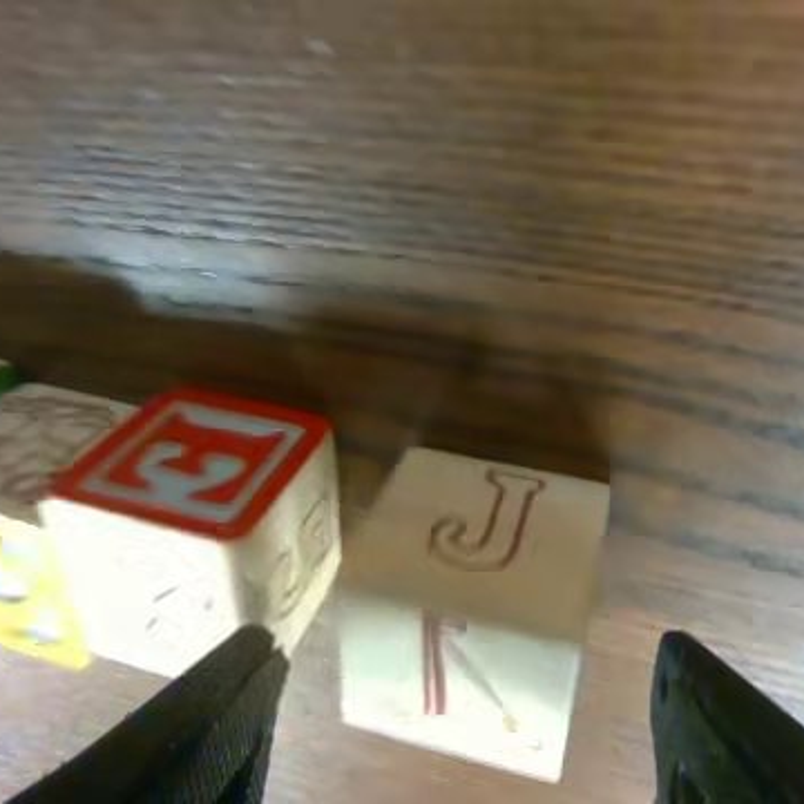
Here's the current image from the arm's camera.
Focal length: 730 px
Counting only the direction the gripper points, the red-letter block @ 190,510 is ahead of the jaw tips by 0.006 m.
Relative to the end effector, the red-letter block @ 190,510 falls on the left.
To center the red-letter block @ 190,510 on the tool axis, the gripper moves 0.034 m to the left and 0.020 m up.
